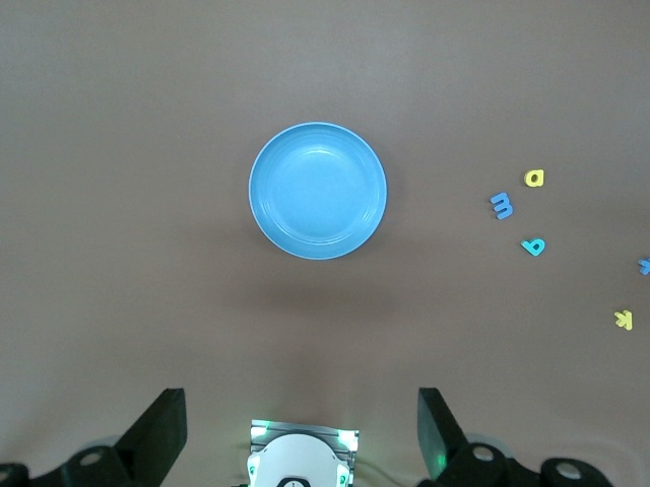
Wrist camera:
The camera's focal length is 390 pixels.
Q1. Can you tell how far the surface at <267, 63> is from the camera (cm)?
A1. Approx. 54.2 centimetres

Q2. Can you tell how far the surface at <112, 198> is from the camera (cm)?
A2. Approx. 60.1 centimetres

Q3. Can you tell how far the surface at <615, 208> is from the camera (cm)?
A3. Approx. 58.3 centimetres

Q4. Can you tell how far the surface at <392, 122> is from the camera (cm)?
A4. Approx. 55.8 centimetres

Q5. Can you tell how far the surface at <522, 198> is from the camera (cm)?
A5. Approx. 58.3 centimetres

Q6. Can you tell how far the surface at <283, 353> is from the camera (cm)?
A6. Approx. 66.7 centimetres

